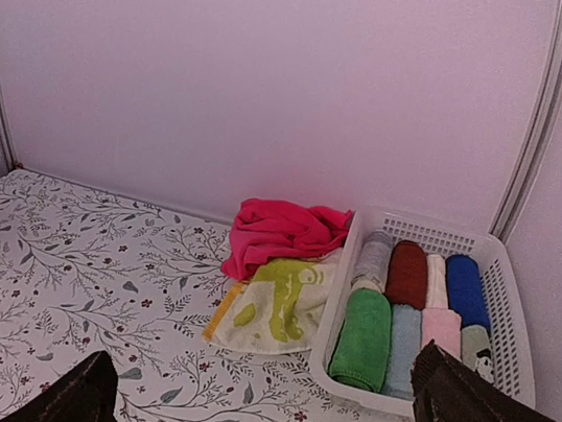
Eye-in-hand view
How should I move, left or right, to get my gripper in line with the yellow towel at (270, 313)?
Right
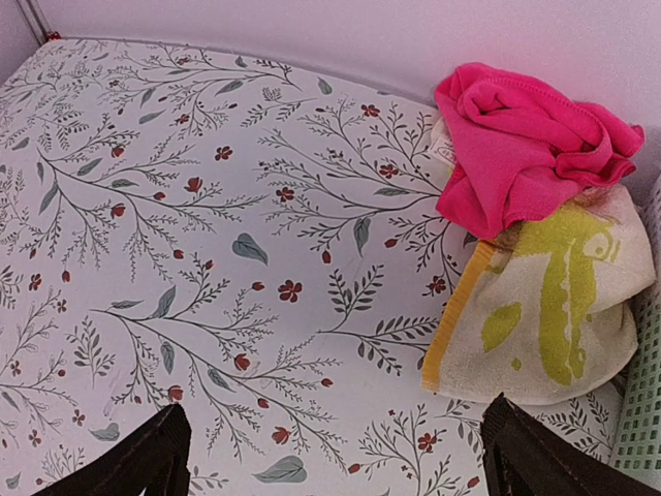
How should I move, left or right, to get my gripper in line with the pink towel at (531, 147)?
Right
